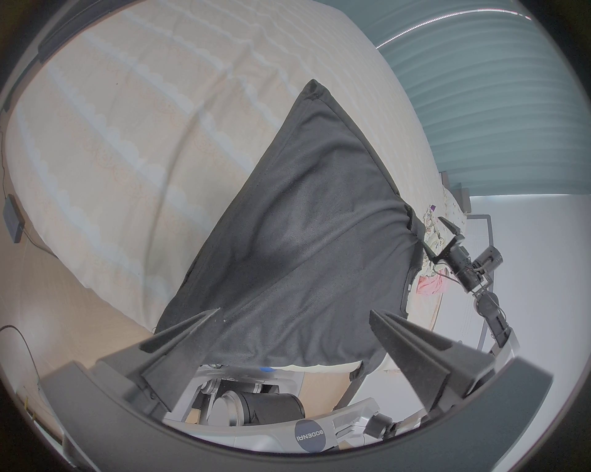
[request] whether the spot at (264, 127) is farther from the viewer than the spot at (215, 218)
[reply] Yes
[request] Which sits closer to the camera, the spot at (440, 233) or the spot at (190, 208), in this frame?
[reply] spot at (190, 208)
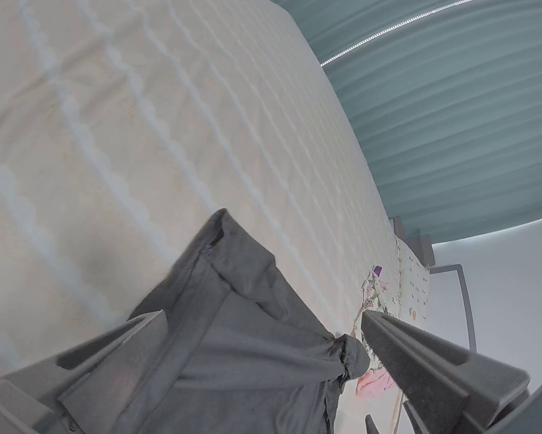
[request] whether the spot at (398, 205) is farther from the viewer than the spot at (312, 277)
[reply] Yes
[request] Which sits closer to the camera, the spot at (368, 240) or the spot at (107, 299), in this frame?
[reply] spot at (107, 299)
